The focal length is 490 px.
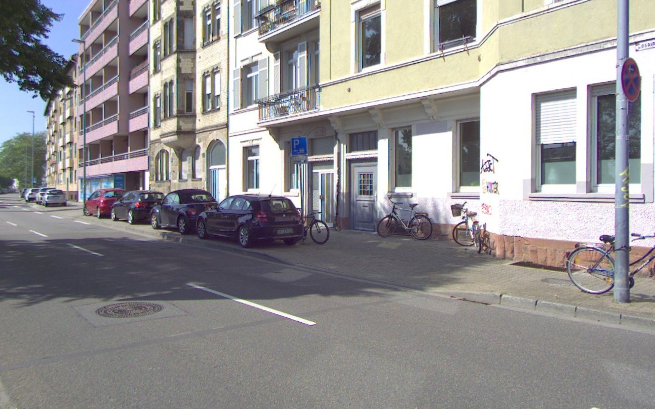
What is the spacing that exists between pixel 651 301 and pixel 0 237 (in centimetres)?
1592

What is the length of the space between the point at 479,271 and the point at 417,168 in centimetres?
604

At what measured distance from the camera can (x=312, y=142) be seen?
63.6ft

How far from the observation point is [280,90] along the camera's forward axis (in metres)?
20.2

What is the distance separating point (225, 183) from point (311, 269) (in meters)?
14.4

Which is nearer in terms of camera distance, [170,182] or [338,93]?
[338,93]

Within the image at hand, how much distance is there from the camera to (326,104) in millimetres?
16851

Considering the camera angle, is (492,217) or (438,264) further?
(492,217)

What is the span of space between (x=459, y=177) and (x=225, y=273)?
830 centimetres

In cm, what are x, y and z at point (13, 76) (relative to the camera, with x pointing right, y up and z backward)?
(-932, 365, -1354)

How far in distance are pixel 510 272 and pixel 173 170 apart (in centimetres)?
2287

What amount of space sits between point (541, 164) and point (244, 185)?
47.7 ft

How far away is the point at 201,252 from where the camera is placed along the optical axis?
1185 cm

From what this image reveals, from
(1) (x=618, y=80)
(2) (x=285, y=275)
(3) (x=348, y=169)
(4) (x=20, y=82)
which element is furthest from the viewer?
(3) (x=348, y=169)

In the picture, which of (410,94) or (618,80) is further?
(410,94)

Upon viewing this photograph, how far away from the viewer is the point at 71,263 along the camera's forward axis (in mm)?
9668

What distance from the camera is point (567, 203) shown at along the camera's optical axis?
399 inches

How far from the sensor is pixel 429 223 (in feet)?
47.8

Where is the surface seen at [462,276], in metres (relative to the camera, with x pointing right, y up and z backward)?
(2.44, -1.25, -9.19)

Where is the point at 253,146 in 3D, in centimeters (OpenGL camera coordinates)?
(-372, 278, -2411)

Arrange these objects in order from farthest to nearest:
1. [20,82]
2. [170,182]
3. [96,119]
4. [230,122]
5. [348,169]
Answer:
[96,119], [170,182], [230,122], [348,169], [20,82]

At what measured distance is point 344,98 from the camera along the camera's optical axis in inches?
638

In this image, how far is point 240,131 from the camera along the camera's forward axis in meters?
22.4
